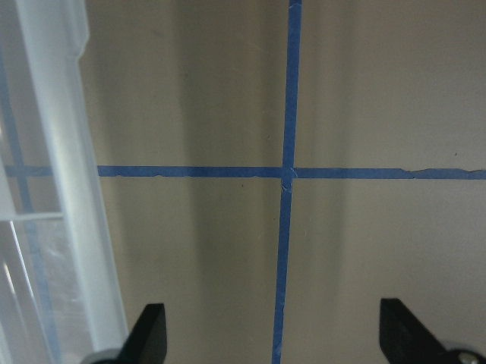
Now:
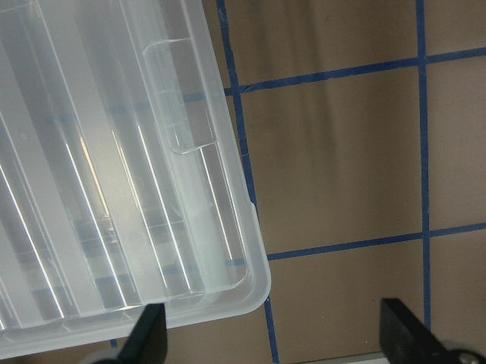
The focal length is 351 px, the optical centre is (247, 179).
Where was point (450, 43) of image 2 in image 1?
[328, 156]
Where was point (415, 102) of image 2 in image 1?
[273, 224]
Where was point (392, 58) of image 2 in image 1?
[246, 164]
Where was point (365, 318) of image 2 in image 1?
out of view
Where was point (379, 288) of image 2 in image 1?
out of view
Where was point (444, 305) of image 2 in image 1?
out of view
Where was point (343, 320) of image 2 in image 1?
out of view
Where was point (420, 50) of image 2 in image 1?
[285, 159]
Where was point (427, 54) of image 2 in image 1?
[294, 166]
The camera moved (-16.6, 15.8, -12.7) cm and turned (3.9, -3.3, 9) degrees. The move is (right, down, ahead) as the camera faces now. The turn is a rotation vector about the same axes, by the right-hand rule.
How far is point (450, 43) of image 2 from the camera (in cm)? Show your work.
Match in image 1: (328, 156)
Lens distortion: small
Without the rotation = (328, 156) rotated by (-3.9, 3.3, -9) degrees = (346, 166)
Shift in y = 166 − 43 = 123 px
Pixels from centre = 166 − 179 = -13 px
Depth = (focal length × move down − pixels from centre × move ahead) ÷ shift = (351 × 15.8 − (-13) × (-12.7)) ÷ 123 = (5545.8 − 165.1) ÷ 123 = 5380.7 ÷ 123 = 43.7 cm
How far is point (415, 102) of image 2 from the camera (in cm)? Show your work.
Match in image 1: (273, 224)
Lens distortion: small
Without the rotation = (273, 224) rotated by (-3.9, 3.3, -9) degrees = (303, 242)
Shift in y = 242 − 102 = 140 px
Pixels from centre = 242 − 179 = 63 px
Depth = (focal length × move down − pixels from centre × move ahead) ÷ shift = (351 × 15.8 − 63 × (-12.7)) ÷ 140 = (5545.8 − (-800.1)) ÷ 140 = 6345.9 ÷ 140 = 45.3 cm
